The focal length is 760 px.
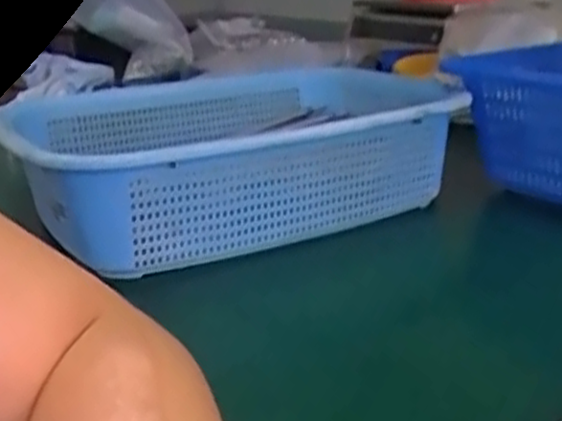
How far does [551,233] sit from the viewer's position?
558 mm

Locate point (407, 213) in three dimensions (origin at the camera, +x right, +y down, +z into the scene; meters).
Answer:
(0.097, 0.003, 0.582)

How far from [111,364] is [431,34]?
72.1 cm

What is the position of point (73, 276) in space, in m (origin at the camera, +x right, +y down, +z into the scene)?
(-0.081, 0.026, 0.300)

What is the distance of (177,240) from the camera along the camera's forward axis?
48.8cm

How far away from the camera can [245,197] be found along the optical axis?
49.2 centimetres

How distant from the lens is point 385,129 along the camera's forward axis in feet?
1.685

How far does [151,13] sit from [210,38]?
0.090 meters

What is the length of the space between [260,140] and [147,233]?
0.091 meters

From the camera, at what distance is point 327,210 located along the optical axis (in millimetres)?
528

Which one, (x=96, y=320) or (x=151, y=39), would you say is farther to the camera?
(x=151, y=39)

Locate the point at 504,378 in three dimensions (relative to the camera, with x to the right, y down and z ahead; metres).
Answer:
(0.174, 0.131, 0.587)

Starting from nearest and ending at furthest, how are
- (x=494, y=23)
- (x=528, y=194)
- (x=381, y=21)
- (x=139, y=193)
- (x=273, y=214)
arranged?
(x=139, y=193) → (x=273, y=214) → (x=528, y=194) → (x=494, y=23) → (x=381, y=21)

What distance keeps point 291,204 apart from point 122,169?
0.124m

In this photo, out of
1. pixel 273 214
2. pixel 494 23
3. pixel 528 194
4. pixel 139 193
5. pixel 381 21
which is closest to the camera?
pixel 139 193

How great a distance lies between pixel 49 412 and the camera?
0.267 meters

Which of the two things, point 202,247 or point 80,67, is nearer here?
point 202,247

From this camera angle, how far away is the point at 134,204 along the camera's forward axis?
459 millimetres

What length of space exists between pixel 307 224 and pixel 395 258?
0.335 ft

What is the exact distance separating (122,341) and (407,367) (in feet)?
1.271

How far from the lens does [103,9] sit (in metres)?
1.114

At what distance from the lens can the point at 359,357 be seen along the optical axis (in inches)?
24.90
